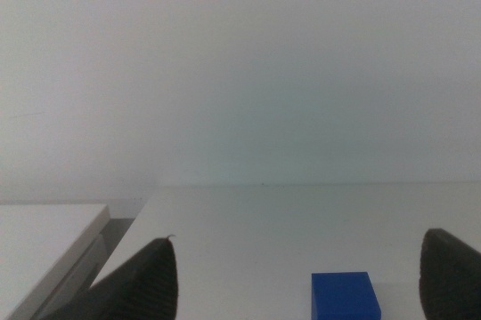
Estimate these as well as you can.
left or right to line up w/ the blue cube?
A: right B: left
A
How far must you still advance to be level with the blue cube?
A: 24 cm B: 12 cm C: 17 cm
C
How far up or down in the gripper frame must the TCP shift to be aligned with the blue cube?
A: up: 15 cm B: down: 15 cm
B
